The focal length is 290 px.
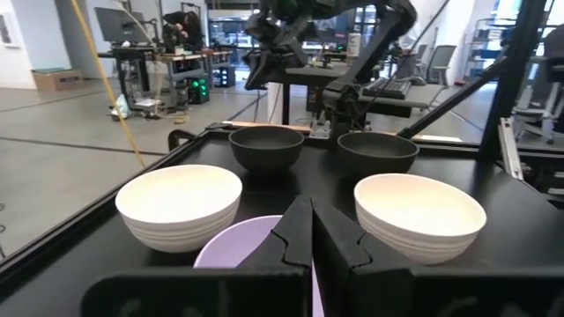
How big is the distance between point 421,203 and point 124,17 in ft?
15.757

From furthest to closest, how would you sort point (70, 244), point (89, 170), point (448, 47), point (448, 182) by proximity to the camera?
point (448, 47) > point (89, 170) > point (448, 182) > point (70, 244)

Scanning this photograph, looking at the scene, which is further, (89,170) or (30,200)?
(89,170)

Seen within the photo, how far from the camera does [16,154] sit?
286.1 cm

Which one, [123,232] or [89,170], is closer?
[123,232]

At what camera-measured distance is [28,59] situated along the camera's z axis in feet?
16.154

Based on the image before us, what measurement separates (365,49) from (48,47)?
660.3cm

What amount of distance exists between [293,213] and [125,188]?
0.349 m

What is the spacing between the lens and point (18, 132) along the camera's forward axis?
3.467 metres

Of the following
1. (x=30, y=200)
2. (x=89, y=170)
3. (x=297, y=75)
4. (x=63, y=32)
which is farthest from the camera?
(x=63, y=32)

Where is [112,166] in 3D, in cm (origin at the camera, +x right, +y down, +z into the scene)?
(-162.0, 5.5, 267.1)

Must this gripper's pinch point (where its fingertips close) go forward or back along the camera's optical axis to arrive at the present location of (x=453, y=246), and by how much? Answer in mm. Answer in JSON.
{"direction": "forward", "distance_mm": 187}

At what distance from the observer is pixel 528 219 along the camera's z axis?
453 millimetres

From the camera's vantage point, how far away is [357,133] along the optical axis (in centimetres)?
62.8

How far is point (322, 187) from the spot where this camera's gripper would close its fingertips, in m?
0.438

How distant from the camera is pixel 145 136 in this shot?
11.541 ft

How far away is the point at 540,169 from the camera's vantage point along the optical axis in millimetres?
685

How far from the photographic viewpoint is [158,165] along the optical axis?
0.589m

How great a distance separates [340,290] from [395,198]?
38.7 centimetres

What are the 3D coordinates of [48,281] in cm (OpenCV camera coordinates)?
(-26.8, 13.7, 32.0)

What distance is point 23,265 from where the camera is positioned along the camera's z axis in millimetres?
332

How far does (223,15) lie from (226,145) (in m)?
5.241

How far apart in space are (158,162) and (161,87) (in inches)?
183.64

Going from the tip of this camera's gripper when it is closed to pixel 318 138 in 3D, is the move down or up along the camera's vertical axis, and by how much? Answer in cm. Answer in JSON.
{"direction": "up", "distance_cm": 7.8}

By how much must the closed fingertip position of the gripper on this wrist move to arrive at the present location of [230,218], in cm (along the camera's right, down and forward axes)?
(-7.9, 5.5, 25.4)

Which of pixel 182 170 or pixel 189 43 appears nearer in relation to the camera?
pixel 182 170

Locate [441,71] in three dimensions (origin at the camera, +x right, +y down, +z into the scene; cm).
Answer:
(234.6, -133.6, 423.1)
